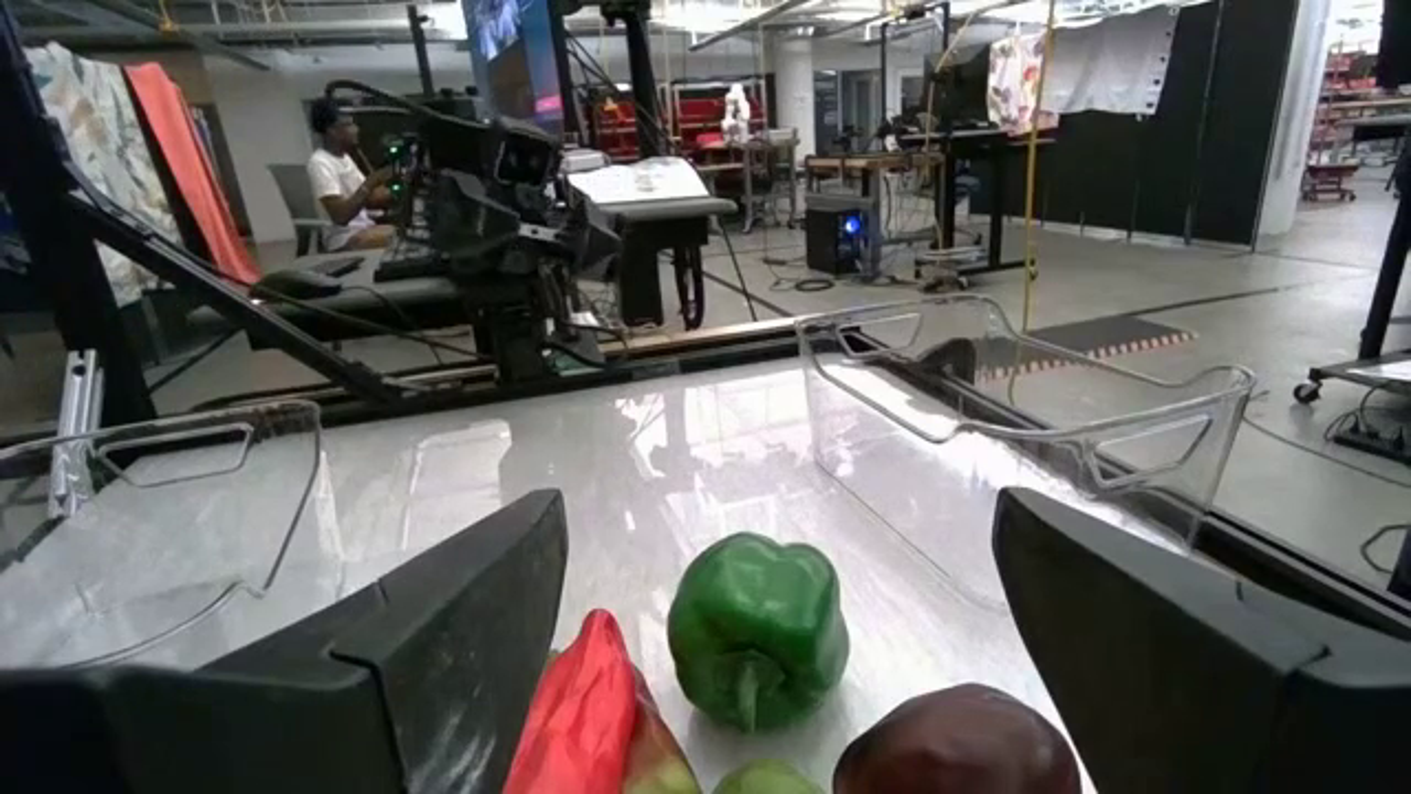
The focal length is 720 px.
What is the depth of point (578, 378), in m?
0.746
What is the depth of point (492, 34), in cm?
116.3
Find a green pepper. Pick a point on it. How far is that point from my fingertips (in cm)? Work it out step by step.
Where the fingertips would meet: at (781, 522), depth ≈ 10.9 cm
Green pepper: at (757, 631), depth ≈ 28.5 cm
Forward = object depth - fingertip depth = 28.5 - 10.9 = 17.6 cm
Right of the fingertips ≈ 0.7 cm
Down from the fingertips ≈ 7.4 cm
Straight-line distance = √(forward² + right² + down²) = √(17.6² + 0.7² + 7.4²) = 19.1 cm
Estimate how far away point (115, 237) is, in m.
0.606
